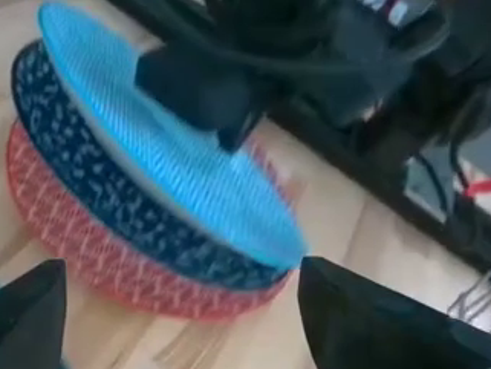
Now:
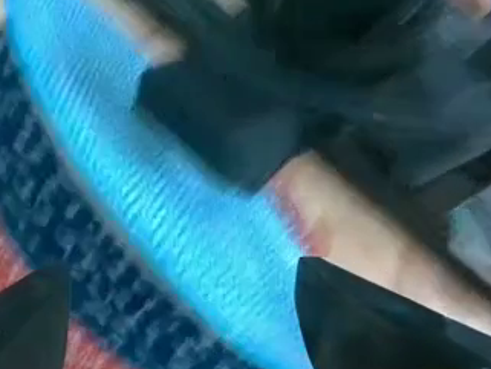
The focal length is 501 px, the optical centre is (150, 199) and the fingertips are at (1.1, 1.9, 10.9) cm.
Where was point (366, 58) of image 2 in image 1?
[295, 34]
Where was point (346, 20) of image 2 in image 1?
[282, 8]
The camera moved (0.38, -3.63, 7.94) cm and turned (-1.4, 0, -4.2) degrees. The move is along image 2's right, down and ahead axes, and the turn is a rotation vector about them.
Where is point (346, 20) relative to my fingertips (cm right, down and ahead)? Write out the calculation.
Match in image 1: (282, 8)
Lens distortion: small
With the camera's turn undone = (282, 8) rotated by (1.4, 0, 4.2) degrees = (297, 4)
Parallax in x = 297 - 346 = -49 px
Pixels from centre = 297 - 150 = 147 px
Depth = (focal length * move right - pixels from centre * move ahead) / parallax = (501 * 0.38 - 147 * 7.94) / (-49) = (190.38 - 1167.18) / (-49) = -976.8 / (-49) = 19.9 cm
Right of the camera = (x - centre x) * depth / focal length = (346 - 150) * 19.9 / 501 = 7.8 cm
Down from the camera = (y - centre y) * depth / focal length = (20 - 199) * 19.9 / 501 = -7.1 cm
Offset = (right, down, depth) - fingertips = (7.8, -7.1, 19.9) - (1.1, 1.9, 10.9) = (6.7, -9.0, 9.0) cm
Would the fingertips close on that exact spot? no
